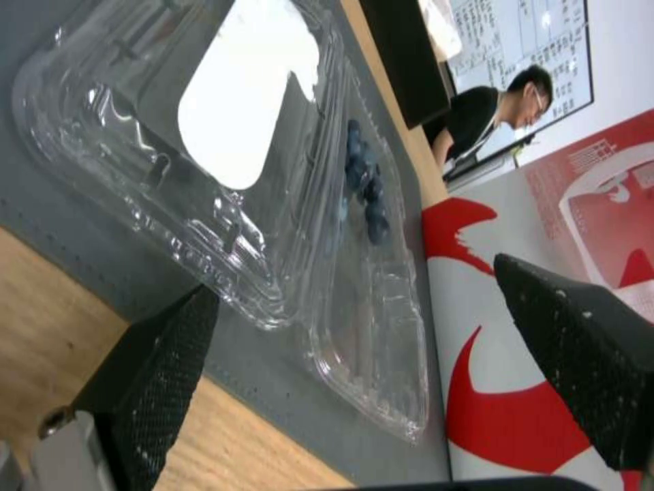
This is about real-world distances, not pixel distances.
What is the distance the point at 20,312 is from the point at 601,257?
39.4cm

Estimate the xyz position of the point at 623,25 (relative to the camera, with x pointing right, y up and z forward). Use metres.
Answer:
(1.987, 1.118, 2.199)

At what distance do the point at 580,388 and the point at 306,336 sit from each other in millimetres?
123

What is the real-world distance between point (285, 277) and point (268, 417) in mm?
53

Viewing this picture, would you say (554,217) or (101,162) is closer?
(101,162)

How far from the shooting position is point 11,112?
8.8 cm

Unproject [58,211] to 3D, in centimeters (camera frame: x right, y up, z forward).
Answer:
(-7.6, 0.8, 9.2)

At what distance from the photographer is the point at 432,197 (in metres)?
0.636

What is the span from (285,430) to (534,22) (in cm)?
286.8

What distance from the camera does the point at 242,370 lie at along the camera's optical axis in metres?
0.135

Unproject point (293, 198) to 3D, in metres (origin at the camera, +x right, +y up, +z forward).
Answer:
(-0.020, 0.022, 0.197)

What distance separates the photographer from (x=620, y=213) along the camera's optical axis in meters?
0.304

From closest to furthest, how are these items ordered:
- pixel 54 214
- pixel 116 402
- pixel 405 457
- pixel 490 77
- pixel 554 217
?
pixel 116 402, pixel 54 214, pixel 405 457, pixel 554 217, pixel 490 77

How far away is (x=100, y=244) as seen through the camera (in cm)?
10.0

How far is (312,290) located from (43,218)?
12.5 cm

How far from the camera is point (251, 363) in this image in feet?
0.459

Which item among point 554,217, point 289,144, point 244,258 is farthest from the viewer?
point 554,217

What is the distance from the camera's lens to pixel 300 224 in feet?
0.641

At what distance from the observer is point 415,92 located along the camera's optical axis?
22.40 inches

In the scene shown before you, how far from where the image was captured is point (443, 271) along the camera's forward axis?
414 mm

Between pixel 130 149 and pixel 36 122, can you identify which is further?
pixel 130 149

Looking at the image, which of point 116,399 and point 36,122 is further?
point 36,122
